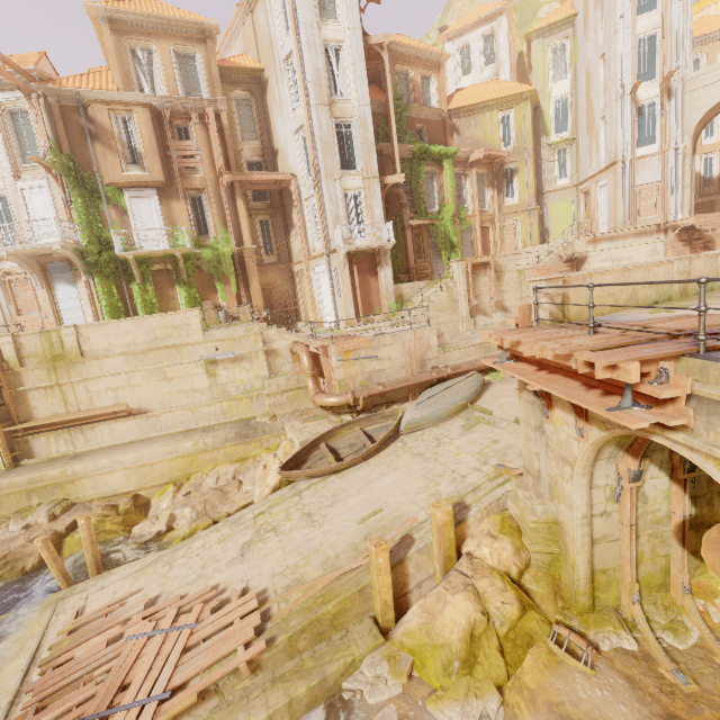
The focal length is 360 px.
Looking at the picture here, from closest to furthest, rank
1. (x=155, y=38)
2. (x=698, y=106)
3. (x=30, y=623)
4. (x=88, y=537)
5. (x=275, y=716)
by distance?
(x=275, y=716), (x=30, y=623), (x=88, y=537), (x=155, y=38), (x=698, y=106)

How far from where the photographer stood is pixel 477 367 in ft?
57.7

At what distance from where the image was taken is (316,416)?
16.4 metres

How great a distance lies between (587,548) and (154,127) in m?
26.4

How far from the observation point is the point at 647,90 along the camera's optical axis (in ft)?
75.8

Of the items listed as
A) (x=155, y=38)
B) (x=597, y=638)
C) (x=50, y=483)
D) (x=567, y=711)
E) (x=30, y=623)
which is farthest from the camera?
(x=155, y=38)

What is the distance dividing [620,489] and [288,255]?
2308 centimetres

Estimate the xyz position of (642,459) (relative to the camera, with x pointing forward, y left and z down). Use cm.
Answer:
(702, -552, 194)

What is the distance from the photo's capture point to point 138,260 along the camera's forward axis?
1988cm

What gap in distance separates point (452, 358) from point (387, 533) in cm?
1049

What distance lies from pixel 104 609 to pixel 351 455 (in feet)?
28.8

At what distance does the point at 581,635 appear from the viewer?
7613 millimetres

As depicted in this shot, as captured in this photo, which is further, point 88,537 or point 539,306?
point 88,537

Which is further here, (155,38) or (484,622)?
(155,38)

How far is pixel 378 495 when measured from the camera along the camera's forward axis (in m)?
11.6

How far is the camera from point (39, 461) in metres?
15.9

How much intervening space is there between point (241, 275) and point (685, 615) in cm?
2366

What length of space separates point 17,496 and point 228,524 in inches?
369

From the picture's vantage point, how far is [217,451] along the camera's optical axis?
16031mm

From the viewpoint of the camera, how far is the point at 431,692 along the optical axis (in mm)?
7246

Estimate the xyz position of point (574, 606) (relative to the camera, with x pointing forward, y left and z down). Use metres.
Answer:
(8.07, -4.80, 5.54)

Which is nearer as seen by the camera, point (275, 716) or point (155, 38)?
point (275, 716)

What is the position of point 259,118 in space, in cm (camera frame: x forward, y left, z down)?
(2375, 664, -1592)
